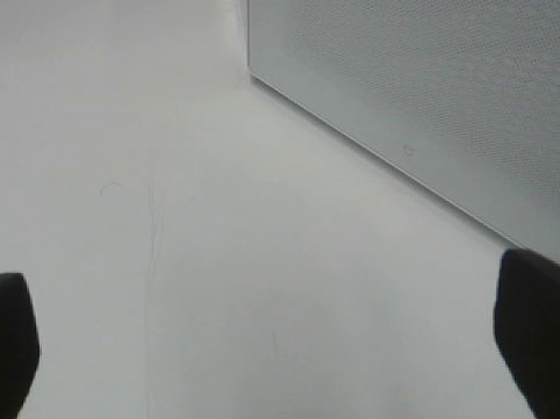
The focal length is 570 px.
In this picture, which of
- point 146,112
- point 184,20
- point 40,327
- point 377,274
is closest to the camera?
point 40,327

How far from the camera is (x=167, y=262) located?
0.42 m

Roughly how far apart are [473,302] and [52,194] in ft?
1.08

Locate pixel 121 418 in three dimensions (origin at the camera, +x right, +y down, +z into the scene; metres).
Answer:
(-0.096, 0.125, 0.359)

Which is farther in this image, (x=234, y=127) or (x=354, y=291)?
(x=234, y=127)

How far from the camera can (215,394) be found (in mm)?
369

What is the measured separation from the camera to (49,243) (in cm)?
43.1

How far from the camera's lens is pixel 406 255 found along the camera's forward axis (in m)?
0.43

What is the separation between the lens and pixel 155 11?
61.2 centimetres

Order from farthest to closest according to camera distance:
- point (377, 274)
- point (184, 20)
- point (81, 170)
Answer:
point (184, 20) > point (81, 170) > point (377, 274)

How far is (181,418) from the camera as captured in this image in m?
0.36

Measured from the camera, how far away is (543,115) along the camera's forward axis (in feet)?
1.13

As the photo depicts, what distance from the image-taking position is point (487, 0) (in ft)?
1.06

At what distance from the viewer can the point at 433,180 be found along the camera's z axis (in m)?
0.45

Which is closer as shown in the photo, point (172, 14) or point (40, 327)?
point (40, 327)

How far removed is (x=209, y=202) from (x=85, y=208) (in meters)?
0.10

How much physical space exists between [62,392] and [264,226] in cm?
17.7

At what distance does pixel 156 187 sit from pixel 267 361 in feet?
0.56

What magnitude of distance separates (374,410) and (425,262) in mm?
116

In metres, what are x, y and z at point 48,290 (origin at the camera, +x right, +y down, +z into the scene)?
(-0.163, 0.057, 0.407)

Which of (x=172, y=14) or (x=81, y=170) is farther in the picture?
(x=172, y=14)

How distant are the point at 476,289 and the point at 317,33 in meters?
0.22

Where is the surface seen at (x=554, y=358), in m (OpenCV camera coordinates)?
(0.048, 0.026, 0.105)
